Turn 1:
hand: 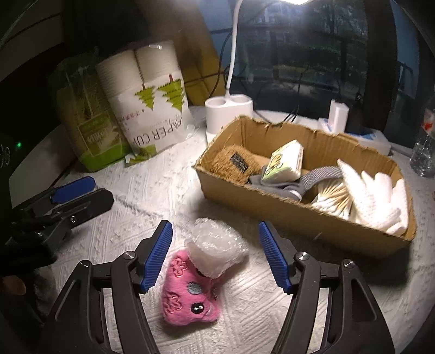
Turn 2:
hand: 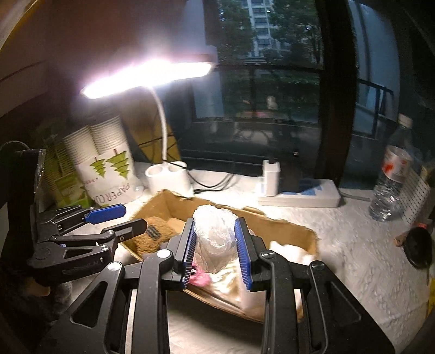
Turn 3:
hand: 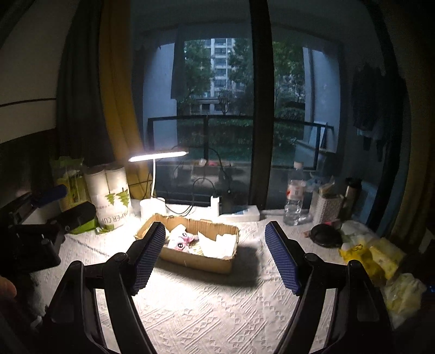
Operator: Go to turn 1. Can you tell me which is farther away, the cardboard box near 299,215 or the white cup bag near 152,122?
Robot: white cup bag
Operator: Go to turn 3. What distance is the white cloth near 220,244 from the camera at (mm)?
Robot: 399
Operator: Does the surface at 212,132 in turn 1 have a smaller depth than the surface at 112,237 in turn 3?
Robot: yes
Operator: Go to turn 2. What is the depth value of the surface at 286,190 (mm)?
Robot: 315
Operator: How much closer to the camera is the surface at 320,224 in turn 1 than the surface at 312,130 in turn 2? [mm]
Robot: 267
